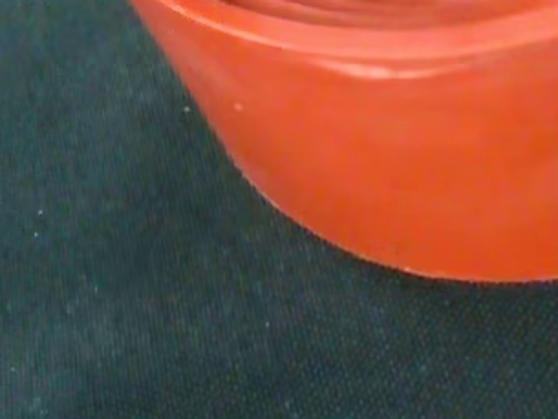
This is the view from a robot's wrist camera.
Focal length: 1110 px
| depth excess of the spot at pixel <72, 251> over the spot at pixel <502, 300> | 2.2 cm |
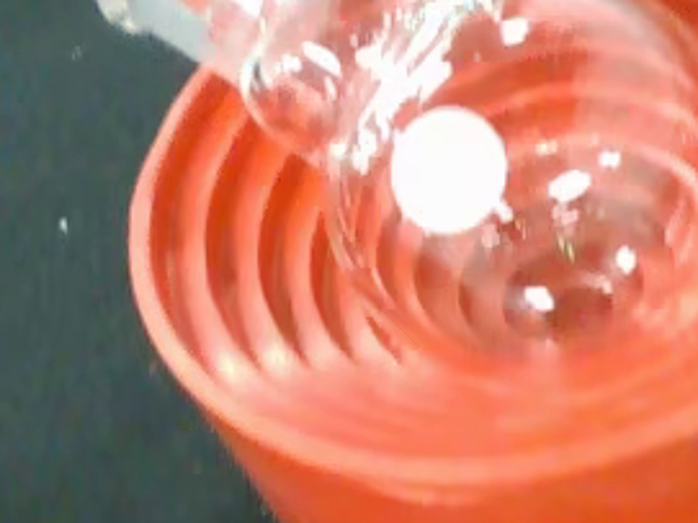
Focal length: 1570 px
| depth excess of the spot at pixel <142, 78> over the red stand at <598, 467> | 14.5 cm |
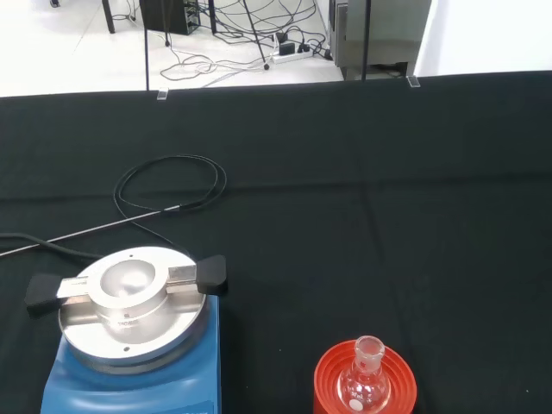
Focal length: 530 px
| depth excess of the spot at pixel <501, 294> over the flask at <364, 385> | 15.4 cm |
